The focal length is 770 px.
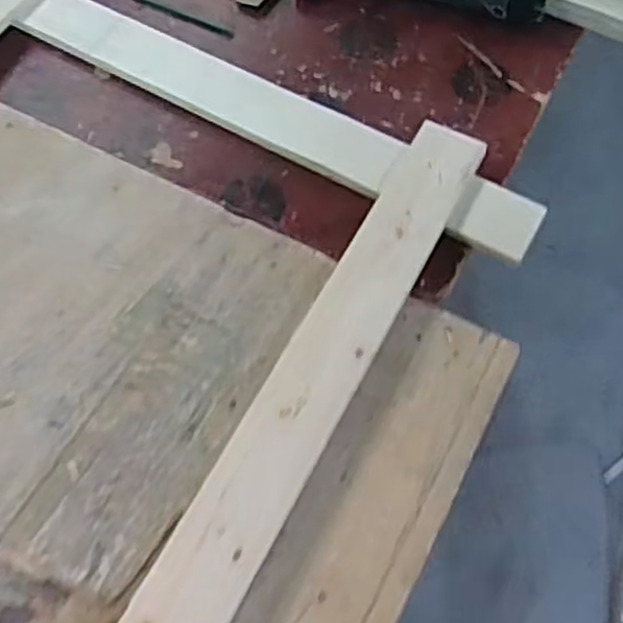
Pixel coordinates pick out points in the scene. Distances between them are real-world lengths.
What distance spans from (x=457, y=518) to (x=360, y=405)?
1.994ft

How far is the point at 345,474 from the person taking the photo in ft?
2.194

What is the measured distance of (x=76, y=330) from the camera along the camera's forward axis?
2.397 ft

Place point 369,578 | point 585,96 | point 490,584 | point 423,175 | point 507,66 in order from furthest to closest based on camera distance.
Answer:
point 585,96 > point 490,584 > point 507,66 > point 423,175 > point 369,578

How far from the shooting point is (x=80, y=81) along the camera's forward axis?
873mm

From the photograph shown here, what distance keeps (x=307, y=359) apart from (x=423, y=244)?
16.0 cm

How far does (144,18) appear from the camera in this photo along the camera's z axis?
904 mm

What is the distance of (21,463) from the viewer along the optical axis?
2.208 feet

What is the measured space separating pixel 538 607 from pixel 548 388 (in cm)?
37.1

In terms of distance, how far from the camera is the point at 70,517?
646 millimetres

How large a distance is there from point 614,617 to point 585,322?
0.498 m

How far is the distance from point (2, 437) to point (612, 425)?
1.027 m

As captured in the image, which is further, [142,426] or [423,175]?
[423,175]

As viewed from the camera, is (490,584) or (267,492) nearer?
(267,492)

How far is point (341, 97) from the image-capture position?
0.843m

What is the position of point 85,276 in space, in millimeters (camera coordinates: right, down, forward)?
(-218, -35, 753)

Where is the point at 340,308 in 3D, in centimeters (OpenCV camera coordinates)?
(2.7, -0.3, 69.3)

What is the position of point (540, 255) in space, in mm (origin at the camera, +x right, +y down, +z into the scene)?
(468, -116, 1555)

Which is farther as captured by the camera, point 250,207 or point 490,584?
point 490,584

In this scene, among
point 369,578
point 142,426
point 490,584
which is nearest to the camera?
point 369,578

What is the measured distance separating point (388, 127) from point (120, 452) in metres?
0.430

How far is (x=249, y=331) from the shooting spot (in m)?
0.726

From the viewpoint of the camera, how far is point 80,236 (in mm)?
769
